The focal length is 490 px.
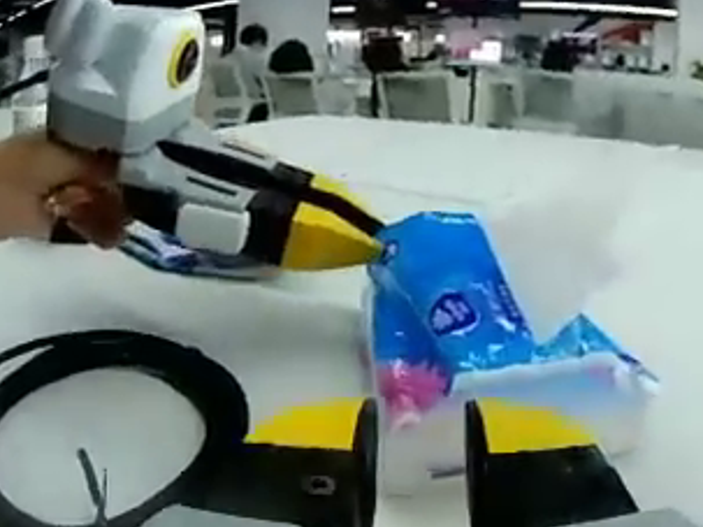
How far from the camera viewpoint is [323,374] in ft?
0.75

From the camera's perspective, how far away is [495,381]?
0.490 ft

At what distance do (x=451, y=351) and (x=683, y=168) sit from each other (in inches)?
27.47

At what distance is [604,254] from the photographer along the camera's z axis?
350 millimetres

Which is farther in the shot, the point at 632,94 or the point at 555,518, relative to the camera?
the point at 632,94

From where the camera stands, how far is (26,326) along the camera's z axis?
0.837 feet

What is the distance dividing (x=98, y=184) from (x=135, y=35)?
0.248 feet

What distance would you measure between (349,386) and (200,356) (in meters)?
0.07

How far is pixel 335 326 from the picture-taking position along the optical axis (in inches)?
10.69

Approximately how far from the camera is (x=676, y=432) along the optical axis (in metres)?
0.17

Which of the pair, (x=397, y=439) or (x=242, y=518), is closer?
(x=242, y=518)

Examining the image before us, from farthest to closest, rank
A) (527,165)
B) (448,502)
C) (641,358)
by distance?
1. (527,165)
2. (641,358)
3. (448,502)

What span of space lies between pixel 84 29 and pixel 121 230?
0.339 feet

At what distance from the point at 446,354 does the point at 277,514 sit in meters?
0.10

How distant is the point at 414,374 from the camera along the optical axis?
166 millimetres

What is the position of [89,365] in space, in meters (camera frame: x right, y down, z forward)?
(-0.130, 0.055, 0.218)

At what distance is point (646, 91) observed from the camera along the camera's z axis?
958 millimetres

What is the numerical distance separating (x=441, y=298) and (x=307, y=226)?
0.08 meters

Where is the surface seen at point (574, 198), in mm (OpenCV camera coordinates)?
(242, -66, 496)

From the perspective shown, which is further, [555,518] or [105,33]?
[105,33]

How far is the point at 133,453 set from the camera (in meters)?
0.17

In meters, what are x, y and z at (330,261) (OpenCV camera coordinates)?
(-0.010, -0.001, 0.243)

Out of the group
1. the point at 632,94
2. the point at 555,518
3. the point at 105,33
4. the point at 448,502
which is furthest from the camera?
the point at 632,94
